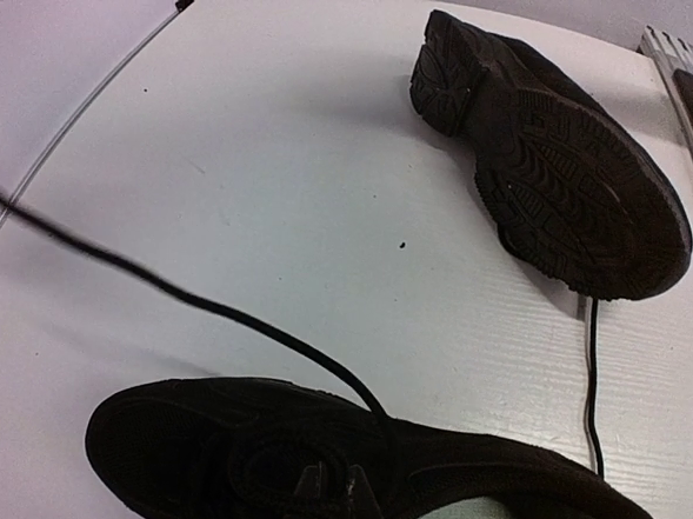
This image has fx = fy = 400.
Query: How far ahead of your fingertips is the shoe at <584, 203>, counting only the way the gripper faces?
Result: The forward offset of the shoe at <584, 203> from the gripper's fingertips along the gripper's pointing direction is 13.1 cm.
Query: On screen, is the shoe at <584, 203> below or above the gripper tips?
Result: In the camera image, the shoe at <584, 203> is above the gripper tips.
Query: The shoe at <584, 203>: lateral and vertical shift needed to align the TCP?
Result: To face the shoe at <584, 203> head-on, the hand should translate 13.8 cm to the right and 4.0 cm up.
